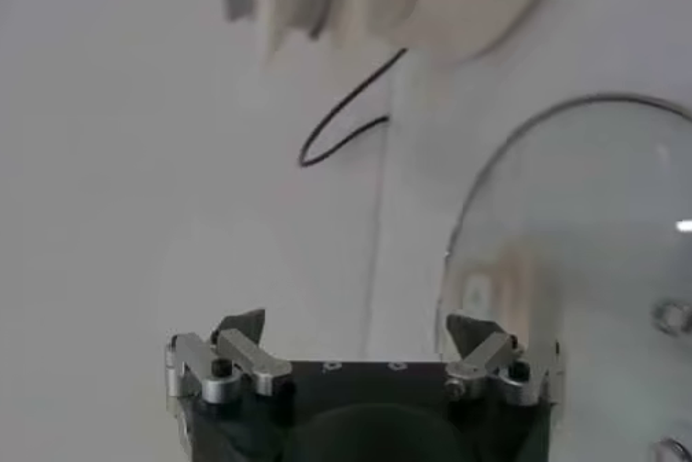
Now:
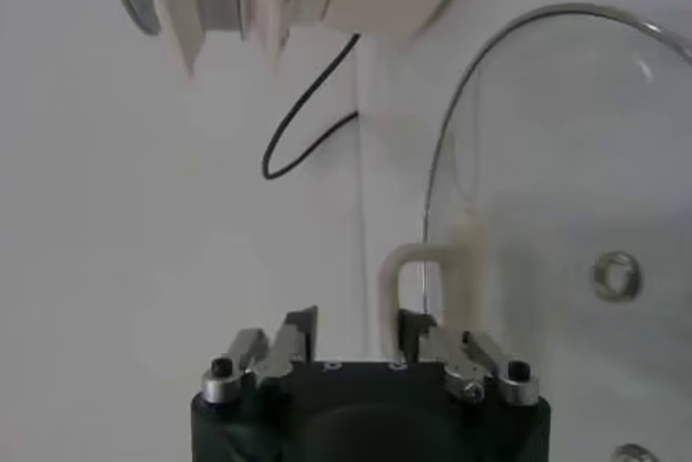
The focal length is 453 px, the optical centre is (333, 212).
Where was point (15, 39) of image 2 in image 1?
out of view
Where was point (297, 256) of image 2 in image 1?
[313, 244]
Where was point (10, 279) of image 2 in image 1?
[41, 225]
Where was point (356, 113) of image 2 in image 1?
[386, 117]
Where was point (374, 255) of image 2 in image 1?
[387, 253]
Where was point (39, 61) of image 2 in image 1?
[96, 20]
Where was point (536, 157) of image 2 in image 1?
[577, 196]
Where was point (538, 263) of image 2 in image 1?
[564, 286]
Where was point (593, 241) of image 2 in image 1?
[620, 275]
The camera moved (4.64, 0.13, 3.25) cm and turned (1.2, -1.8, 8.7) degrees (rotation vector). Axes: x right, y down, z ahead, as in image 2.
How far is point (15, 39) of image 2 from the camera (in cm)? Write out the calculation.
In image 1: out of view, so can't triangulate
Depth by eye ≈ 54.1 cm
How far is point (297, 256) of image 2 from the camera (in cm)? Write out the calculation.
In image 1: (313, 244)
Lens distortion: small
Without the rotation = (313, 244) rotated by (-1.2, 1.8, -8.7) degrees = (333, 255)
Parallax in x = 333 − 297 = 36 px
Pixels from centre = 333 − 333 = 0 px
Depth = (focal length × move right − pixels from centre × move ahead) ÷ parallax = (453 × 4.64 − 0 × 3.25) ÷ 36 = (2101.92 − 0) ÷ 36 = 2101.92 ÷ 36 = 58.4 cm
